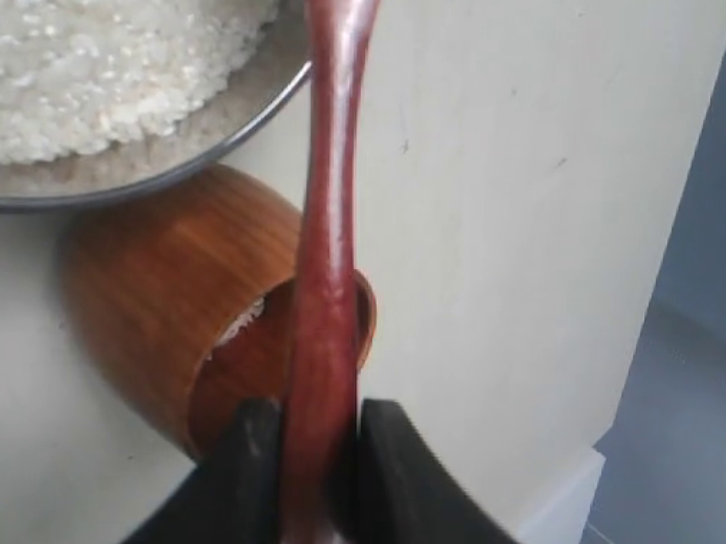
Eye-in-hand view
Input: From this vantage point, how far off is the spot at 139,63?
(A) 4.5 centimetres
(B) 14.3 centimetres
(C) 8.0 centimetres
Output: B
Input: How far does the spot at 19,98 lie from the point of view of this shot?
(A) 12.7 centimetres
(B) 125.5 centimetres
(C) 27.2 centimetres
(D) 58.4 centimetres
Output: A
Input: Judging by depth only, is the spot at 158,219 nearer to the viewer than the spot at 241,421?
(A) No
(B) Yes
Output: A
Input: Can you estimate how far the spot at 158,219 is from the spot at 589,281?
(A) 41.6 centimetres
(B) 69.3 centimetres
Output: A
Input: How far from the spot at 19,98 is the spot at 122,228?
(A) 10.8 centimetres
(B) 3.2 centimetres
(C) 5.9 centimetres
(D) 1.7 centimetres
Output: C
